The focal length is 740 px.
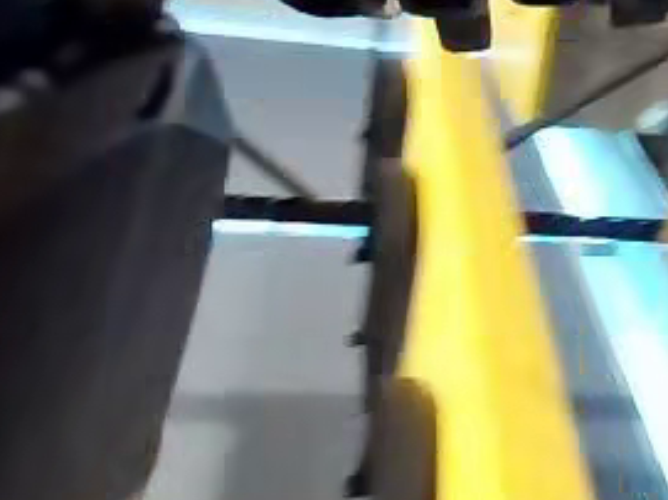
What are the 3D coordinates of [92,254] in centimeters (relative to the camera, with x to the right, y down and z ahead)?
(-2.4, 0.0, 8.2)

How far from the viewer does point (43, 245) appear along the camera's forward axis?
73 mm

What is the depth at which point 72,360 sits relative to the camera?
8.7 cm

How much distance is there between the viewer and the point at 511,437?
13.17 inches

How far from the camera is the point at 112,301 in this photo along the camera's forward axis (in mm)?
90

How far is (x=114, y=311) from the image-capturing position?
3.61 inches

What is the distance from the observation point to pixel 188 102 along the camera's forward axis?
0.293 feet

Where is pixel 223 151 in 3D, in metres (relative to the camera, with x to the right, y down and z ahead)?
(-0.014, -0.013, 0.102)

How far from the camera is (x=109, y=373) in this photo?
0.096 m

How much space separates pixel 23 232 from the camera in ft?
0.232

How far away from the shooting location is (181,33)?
8.4 cm
